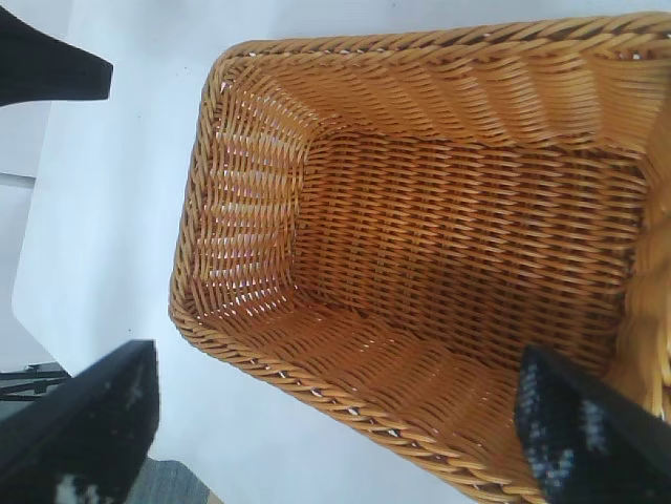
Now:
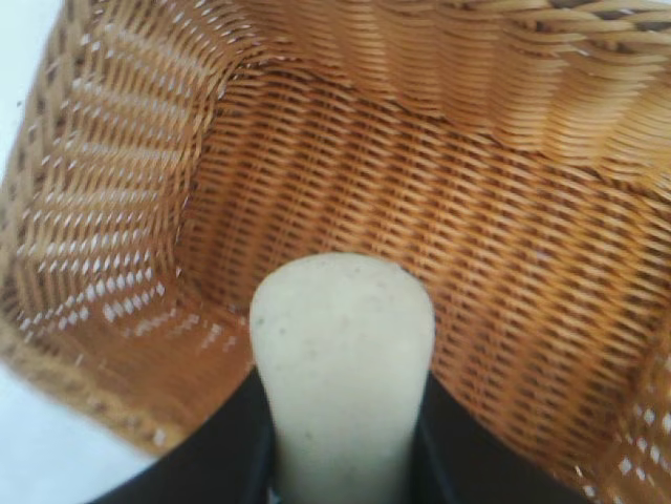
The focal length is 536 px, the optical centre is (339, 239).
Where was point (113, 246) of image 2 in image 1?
[250, 271]
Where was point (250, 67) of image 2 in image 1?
[321, 139]
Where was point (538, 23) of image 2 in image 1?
[439, 59]
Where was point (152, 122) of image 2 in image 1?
[263, 188]
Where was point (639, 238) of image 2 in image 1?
[605, 191]
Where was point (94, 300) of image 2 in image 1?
[241, 305]
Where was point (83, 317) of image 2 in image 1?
[234, 313]
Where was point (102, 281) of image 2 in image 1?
[245, 293]
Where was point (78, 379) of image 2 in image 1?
[223, 343]
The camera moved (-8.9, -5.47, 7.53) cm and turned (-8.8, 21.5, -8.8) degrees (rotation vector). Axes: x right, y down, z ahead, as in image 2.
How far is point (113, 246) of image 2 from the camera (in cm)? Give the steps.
In image 1: (250, 271)
Lens distortion: small
Without the rotation = (250, 271) rotated by (8.8, -21.5, 8.8) degrees = (19, 153)
Disparity in x = 19 - 113 = -94 px
Pixels from centre = 19 - 339 = -320 px
Depth = (focal length * move right - pixels from centre * move ahead) / disparity = (536 * (-8.9) - (-320) * 7.53) / (-94) = (-4770.4 - (-2409.6)) / (-94) = -2360.8 / (-94) = 25.1 cm
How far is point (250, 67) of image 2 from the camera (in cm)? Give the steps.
In image 1: (321, 139)
Lens distortion: small
Without the rotation = (321, 139) rotated by (8.8, -21.5, 8.8) degrees = (127, 19)
Disparity in x = 127 - 250 = -123 px
Pixels from centre = 127 - 339 = -212 px
Depth = (focal length * move right - pixels from centre * move ahead) / disparity = (536 * (-8.9) - (-212) * 7.53) / (-123) = (-4770.4 - (-1596.36)) / (-123) = -3174.04 / (-123) = 25.8 cm
